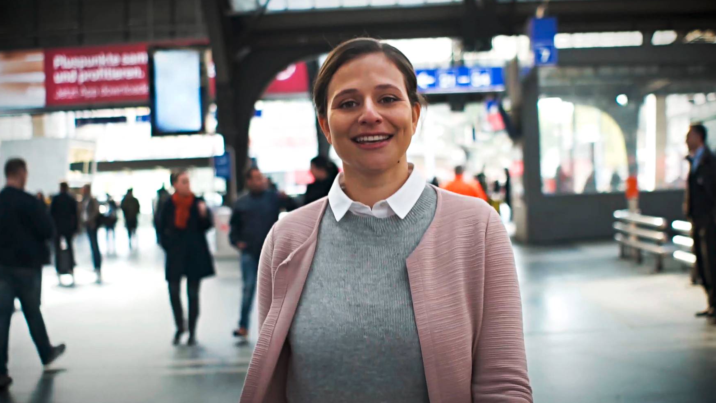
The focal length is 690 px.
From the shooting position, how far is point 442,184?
52.3 ft

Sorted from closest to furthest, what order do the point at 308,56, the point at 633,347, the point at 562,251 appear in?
the point at 633,347
the point at 562,251
the point at 308,56

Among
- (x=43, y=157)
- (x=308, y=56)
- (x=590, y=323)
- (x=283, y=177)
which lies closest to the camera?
(x=590, y=323)

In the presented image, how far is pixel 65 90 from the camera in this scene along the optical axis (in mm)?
19355

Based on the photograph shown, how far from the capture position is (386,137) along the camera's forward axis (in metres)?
1.56

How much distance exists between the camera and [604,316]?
7.06m

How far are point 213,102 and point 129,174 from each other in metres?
20.4

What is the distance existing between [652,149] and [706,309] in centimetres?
883

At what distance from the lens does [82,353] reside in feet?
21.5

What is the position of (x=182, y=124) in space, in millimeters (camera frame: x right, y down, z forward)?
(-2974, -1305, 11775)

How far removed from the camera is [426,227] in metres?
1.58

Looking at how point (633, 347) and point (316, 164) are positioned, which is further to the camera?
point (316, 164)

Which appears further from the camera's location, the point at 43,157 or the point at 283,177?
the point at 283,177

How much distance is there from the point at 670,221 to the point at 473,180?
6.12 metres

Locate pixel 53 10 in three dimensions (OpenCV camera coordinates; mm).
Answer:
(-8225, -5166, 18899)

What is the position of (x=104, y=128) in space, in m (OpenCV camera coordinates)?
(-14.67, -4.20, 40.31)

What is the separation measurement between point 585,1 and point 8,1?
1509 cm

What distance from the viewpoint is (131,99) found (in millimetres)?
19147

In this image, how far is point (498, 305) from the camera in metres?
1.54

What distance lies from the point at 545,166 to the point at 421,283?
14539mm

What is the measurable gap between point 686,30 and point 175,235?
13788mm

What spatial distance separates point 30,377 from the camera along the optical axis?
579 cm

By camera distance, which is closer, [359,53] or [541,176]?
[359,53]
